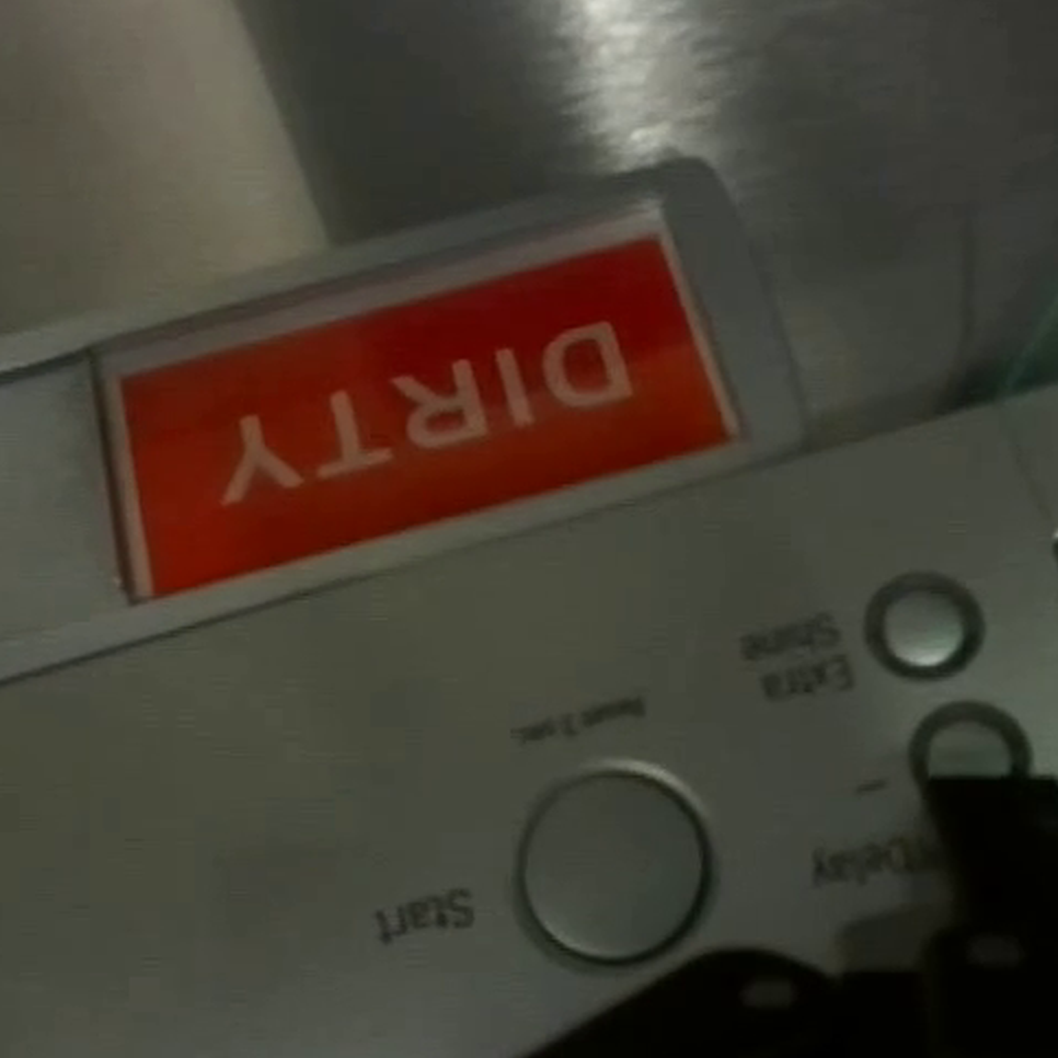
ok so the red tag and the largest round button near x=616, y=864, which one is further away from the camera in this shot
The red tag.
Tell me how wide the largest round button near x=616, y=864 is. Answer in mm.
~22 millimeters.
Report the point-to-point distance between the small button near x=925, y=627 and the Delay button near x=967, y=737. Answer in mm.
~14 millimeters.
